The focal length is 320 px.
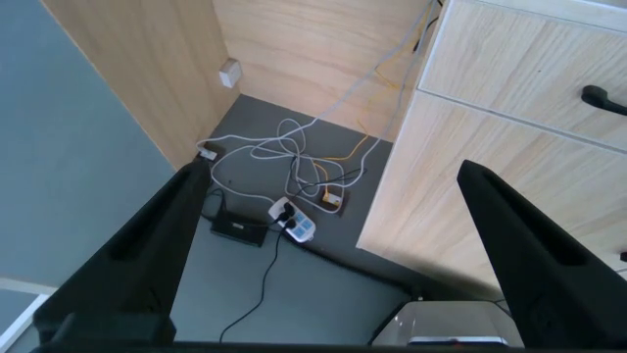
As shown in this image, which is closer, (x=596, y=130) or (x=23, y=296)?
(x=596, y=130)

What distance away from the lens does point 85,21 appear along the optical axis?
0.71 meters

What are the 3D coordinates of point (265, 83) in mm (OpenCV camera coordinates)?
(-185, -360, 1220)

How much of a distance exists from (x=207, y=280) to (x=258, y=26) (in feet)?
2.64

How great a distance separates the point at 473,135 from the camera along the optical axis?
0.46 m

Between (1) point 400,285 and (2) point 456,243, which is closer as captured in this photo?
(2) point 456,243

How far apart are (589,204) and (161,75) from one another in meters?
1.02

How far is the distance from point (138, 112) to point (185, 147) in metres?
0.24

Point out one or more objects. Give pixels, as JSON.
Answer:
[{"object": "floor cables", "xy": [294, 192]}]

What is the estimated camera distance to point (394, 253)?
0.93 m

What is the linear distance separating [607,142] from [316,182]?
0.83 m

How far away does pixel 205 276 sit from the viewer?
102.6 centimetres

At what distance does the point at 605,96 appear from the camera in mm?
334

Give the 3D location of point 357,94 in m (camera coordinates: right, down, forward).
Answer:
(0.139, -0.283, 1.080)

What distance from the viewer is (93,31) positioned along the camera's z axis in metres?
0.73

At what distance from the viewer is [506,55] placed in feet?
1.13

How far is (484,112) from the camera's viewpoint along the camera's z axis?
415 mm

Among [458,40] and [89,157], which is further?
[89,157]
